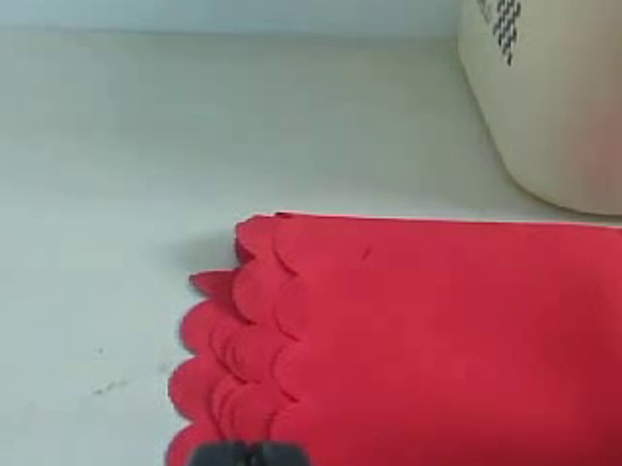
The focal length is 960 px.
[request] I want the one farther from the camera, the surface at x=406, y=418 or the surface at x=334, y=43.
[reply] the surface at x=334, y=43
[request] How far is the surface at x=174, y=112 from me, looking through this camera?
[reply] 563 millimeters
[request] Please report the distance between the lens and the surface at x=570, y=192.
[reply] 500 millimeters
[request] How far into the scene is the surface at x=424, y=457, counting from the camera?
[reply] 343 millimeters
